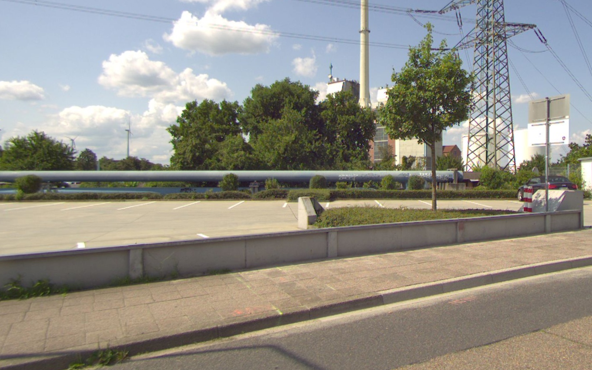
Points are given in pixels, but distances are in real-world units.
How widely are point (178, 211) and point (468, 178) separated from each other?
3588 centimetres

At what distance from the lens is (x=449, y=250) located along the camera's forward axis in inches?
292

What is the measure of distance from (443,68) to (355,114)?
2258 inches

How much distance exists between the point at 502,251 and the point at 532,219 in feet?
9.58

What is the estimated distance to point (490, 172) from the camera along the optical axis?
25.2 m

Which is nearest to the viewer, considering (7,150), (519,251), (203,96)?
(519,251)

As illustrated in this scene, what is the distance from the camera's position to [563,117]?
392 inches

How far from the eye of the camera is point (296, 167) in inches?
1625

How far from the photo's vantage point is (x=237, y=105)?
3133 inches

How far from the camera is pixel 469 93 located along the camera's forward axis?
1015 centimetres

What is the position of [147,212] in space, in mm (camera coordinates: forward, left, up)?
(17374, 5699, -1017)

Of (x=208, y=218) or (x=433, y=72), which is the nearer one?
(x=433, y=72)

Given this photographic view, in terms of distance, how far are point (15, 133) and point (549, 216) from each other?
65.0m

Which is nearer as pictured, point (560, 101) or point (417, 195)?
point (560, 101)

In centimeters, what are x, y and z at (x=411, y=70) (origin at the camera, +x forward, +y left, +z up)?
(1006, -280, 267)

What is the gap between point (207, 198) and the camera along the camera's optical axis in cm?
2467

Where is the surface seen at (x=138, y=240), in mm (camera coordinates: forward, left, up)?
(9754, 3371, -1142)

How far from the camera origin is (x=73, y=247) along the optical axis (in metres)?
9.00

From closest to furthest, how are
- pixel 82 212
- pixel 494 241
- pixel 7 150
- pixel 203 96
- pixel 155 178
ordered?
pixel 494 241 < pixel 82 212 < pixel 155 178 < pixel 7 150 < pixel 203 96

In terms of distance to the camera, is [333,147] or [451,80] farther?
[333,147]

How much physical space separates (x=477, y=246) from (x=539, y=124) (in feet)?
16.0

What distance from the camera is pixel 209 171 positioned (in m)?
37.9

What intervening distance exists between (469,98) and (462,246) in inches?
160
